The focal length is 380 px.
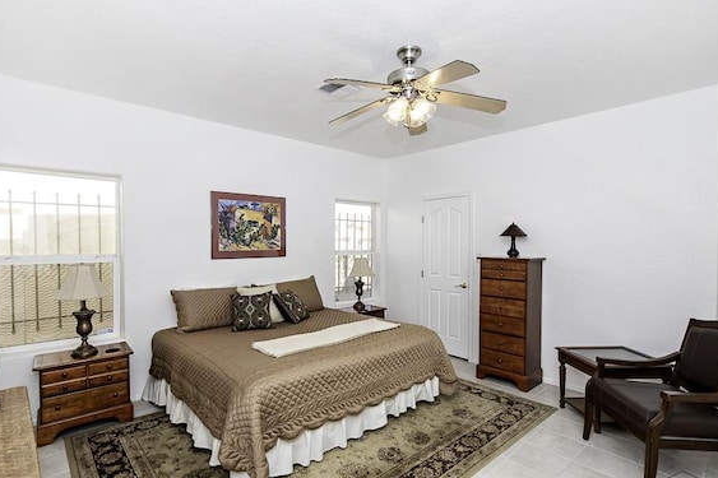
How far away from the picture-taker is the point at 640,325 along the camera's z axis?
10.9 feet

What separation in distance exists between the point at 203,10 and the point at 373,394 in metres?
2.62

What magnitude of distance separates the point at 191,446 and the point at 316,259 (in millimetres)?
2564

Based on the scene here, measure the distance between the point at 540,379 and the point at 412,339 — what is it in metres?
1.65

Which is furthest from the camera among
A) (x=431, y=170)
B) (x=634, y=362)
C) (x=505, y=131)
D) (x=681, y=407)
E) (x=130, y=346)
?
(x=431, y=170)

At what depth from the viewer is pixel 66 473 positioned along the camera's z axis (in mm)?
2310

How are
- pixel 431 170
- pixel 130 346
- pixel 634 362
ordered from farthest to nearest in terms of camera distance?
1. pixel 431 170
2. pixel 130 346
3. pixel 634 362

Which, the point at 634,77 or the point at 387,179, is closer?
the point at 634,77

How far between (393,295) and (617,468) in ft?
11.1

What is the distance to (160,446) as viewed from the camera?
2618 mm

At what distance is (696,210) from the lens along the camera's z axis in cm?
307

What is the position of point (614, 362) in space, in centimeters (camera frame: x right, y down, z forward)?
(189, 92, 281)

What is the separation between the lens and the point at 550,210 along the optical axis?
12.9 feet

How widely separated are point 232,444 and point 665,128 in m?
4.04

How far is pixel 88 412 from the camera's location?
2805 millimetres

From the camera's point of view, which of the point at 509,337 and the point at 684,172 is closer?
the point at 684,172

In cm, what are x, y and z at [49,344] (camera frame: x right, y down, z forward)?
(-250, 86, 306)

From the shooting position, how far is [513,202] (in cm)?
421

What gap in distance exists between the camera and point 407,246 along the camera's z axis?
5345 millimetres

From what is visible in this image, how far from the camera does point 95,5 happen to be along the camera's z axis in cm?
199

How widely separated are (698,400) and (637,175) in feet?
6.61

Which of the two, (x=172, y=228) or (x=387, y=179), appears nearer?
(x=172, y=228)

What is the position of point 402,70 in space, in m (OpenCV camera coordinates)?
(0.25, -0.96, 2.21)
